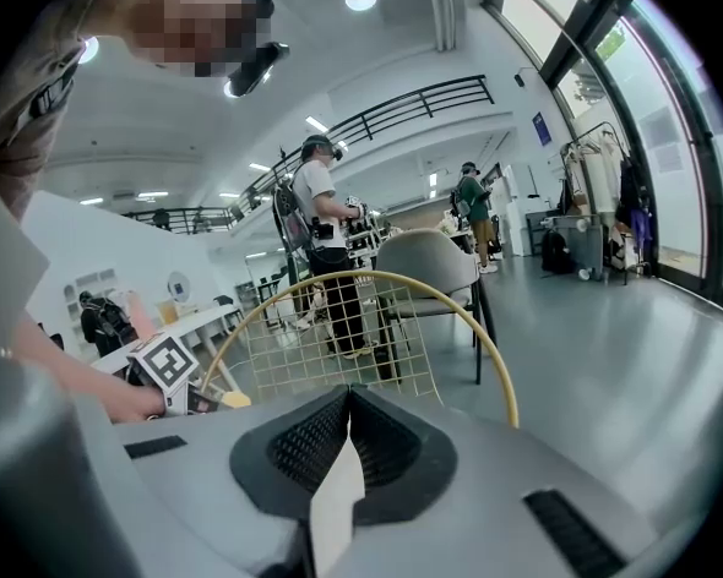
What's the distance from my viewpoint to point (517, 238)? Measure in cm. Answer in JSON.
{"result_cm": 290.2}
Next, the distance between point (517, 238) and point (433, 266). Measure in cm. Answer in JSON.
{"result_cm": 366.2}
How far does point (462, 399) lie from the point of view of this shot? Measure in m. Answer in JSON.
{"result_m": 0.750}
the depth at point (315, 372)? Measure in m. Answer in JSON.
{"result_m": 1.411}
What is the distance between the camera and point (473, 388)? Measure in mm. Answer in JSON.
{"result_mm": 789}
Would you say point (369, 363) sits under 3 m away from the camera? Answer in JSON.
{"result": true}
